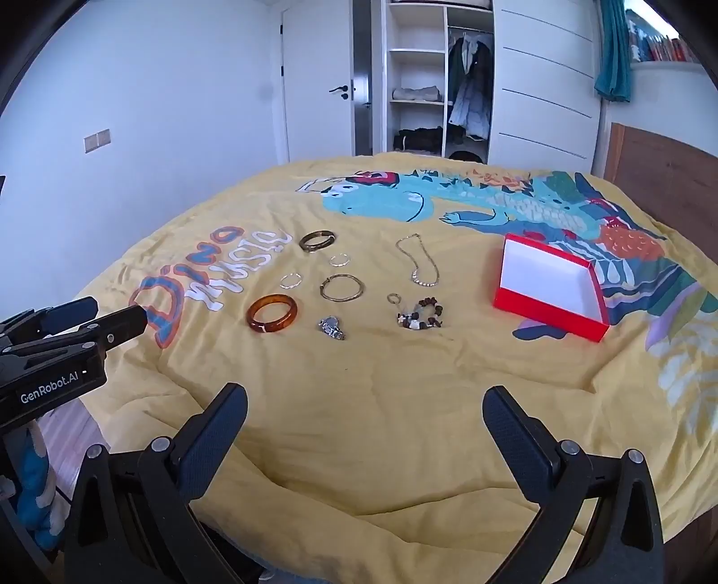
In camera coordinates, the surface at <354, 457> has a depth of 23 cm.
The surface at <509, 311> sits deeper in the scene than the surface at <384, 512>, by 19 cm.
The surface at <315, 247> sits 55 cm from the camera.
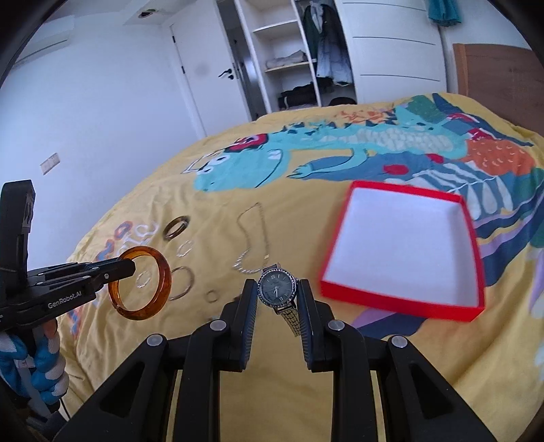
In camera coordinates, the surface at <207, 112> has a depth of 198 cm.
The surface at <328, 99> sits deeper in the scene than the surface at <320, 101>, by 22 cm.
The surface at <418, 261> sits 24 cm from the camera.
